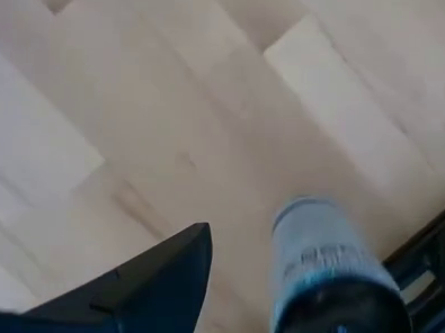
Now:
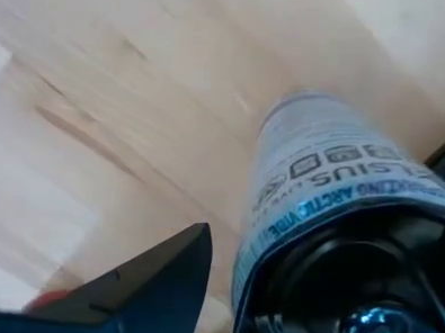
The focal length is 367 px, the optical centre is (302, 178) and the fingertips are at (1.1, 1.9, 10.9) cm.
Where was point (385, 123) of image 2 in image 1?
[361, 225]
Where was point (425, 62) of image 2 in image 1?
[389, 182]
